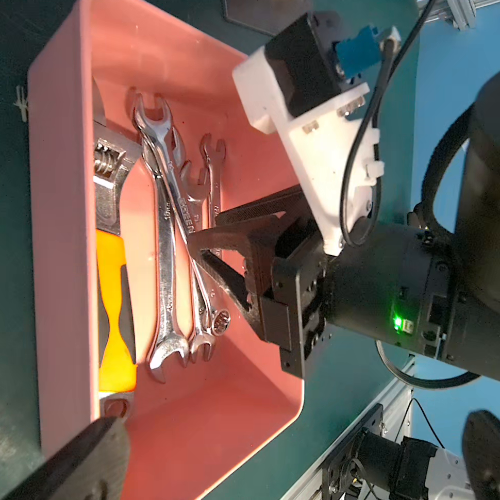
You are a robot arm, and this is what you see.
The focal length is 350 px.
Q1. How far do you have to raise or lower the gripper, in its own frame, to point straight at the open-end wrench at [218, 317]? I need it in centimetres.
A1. 11.8 down

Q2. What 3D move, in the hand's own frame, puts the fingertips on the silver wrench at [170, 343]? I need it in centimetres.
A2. 9.4 left; 11.0 down; 12.2 forward

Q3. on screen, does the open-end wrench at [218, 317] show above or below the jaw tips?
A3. above

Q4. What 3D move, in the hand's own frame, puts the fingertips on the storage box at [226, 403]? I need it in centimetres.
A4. 5.5 left; 15.3 down; 10.8 forward

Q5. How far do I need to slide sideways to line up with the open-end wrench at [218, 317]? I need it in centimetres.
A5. 6.6 left

